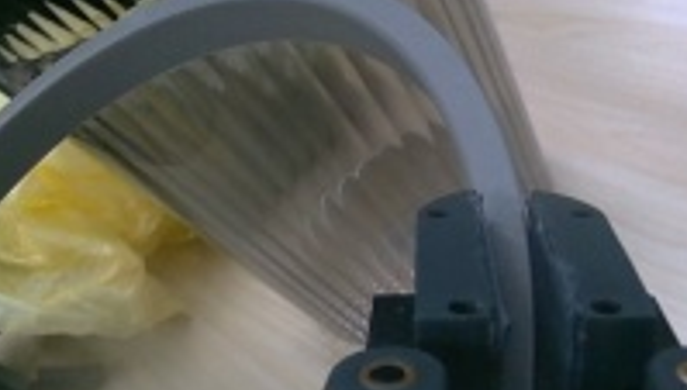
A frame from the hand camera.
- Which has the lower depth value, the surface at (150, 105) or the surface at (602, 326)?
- the surface at (602, 326)
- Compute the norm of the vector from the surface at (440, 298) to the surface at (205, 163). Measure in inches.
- 8.5 inches
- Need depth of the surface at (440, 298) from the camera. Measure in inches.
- 3.2 inches
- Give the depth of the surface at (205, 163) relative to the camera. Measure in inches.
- 11.3 inches
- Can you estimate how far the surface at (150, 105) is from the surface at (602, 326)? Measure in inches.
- 8.2 inches
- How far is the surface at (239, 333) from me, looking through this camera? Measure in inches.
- 19.4 inches
